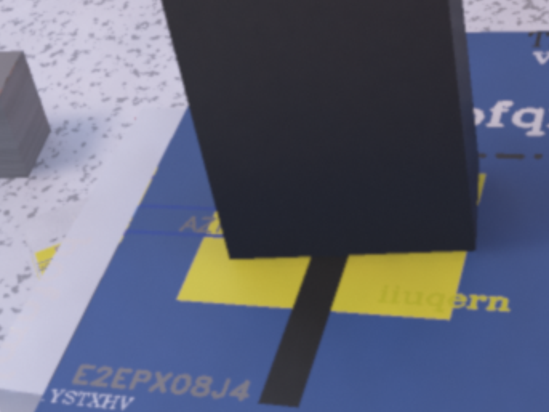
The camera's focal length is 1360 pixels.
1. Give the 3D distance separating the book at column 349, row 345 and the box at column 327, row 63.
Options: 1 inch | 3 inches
3 inches
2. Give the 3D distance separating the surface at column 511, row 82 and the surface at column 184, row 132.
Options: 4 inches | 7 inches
4 inches
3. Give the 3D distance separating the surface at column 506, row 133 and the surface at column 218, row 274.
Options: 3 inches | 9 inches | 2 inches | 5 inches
3 inches
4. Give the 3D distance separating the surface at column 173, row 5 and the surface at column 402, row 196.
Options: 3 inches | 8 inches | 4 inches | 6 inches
3 inches
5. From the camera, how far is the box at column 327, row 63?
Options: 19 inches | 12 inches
12 inches
